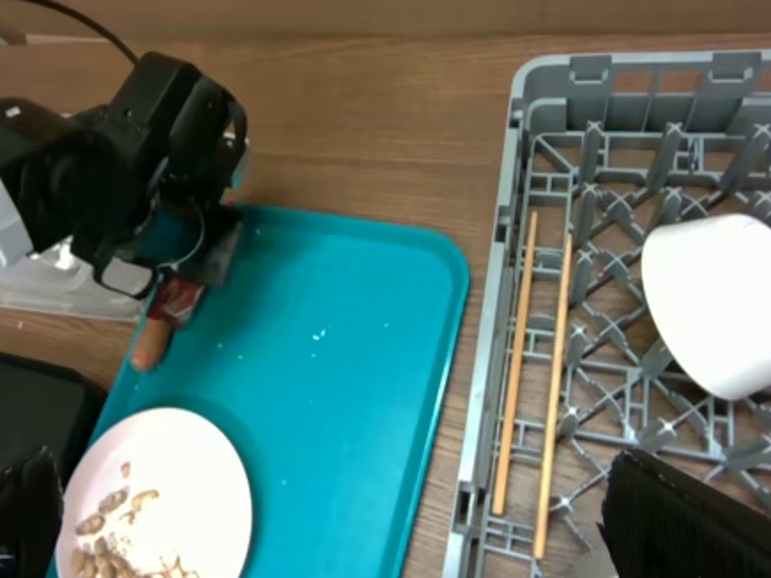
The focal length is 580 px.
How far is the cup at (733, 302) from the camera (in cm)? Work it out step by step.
Physical span ≈ 10.2 cm
Edges: (697, 222), (769, 383)
Span in pixels = √((769 − 697)² + (383 − 222)²) = 176 px
Distance = focal length × physical span ÷ span in pixels = 580 × 10.2 ÷ 176 = 33.6 cm
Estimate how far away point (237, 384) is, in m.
0.521
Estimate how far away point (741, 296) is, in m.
0.324
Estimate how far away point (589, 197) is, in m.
0.433
